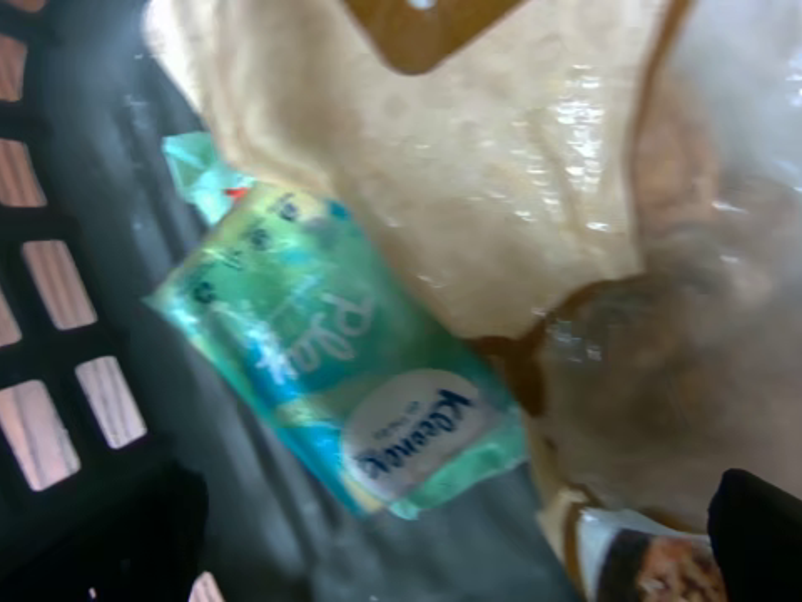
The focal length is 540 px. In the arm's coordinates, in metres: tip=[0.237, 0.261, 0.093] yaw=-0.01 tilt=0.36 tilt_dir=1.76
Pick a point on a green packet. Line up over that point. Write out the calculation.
Green packet: at (381, 402)
Going straight down, the gripper lands at: (458, 438)
Error right in the image ≈ -0.016 m
Error up in the image ≈ 0.010 m
Image right, in the arm's axes = (cos(yaw), sin(yaw)) = (cos(-0.01), sin(-0.01)) = (1.000, -0.010)
Image up, in the arm's axes = (-sin(yaw), cos(yaw)) = (0.010, 1.000)
Move = error right · image right + error up · image up = -0.016 · (1.000, -0.010) + 0.010 · (0.010, 1.000) = (-0.016, 0.010) m
Goal = tip + move = (0.237, 0.261) + (-0.016, 0.010) = (0.221, 0.271) m
Length of the move = √((-0.016)² + 0.010²) = 0.019 m
Lined up before moving (within 0.02 m)? 0.019 < 0.02, so yes
